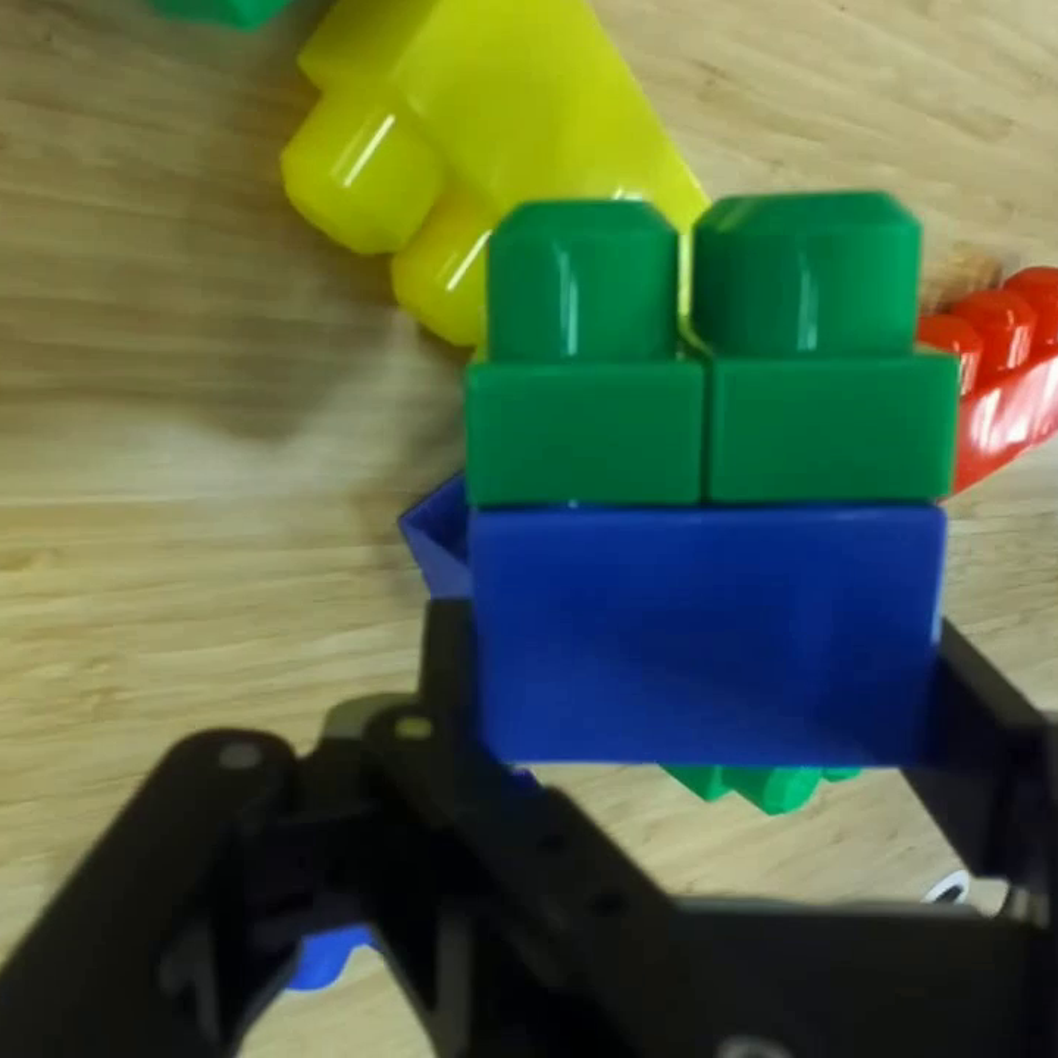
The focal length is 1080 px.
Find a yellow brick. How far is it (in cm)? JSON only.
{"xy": [531, 103], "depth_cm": 18.5}
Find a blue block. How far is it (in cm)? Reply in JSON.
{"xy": [707, 634], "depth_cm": 14.9}
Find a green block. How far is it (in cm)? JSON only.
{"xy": [825, 428], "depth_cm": 14.2}
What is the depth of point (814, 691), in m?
0.15
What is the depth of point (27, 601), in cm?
20.3
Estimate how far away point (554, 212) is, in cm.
14.8
